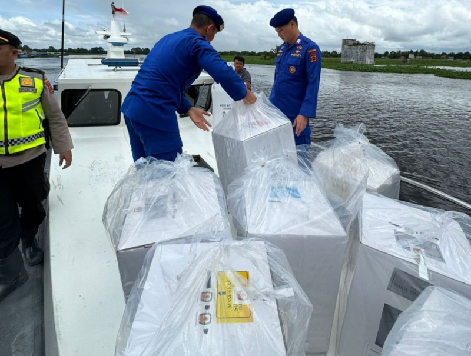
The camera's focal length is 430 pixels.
Give me the direct distance from the blue uniform officer bending over at (172,86) to the navy blue cap at (211,16).
Options: 0.82m | 0.36m | 0.54m | 0.24m
0.54m
